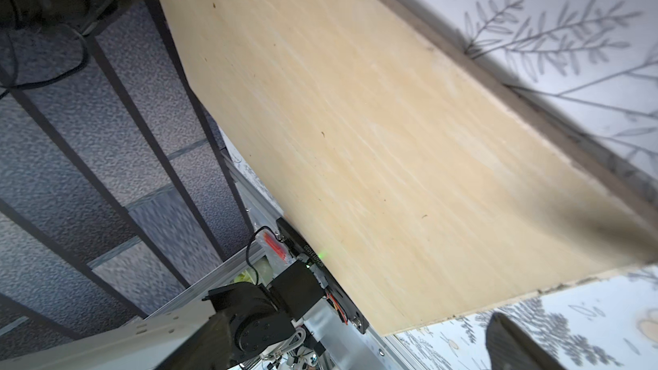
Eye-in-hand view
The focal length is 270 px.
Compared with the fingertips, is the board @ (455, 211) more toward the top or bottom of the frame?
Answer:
top
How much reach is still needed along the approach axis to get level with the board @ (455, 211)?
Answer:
5.4 cm
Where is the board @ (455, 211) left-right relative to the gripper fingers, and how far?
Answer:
right 5.0 cm
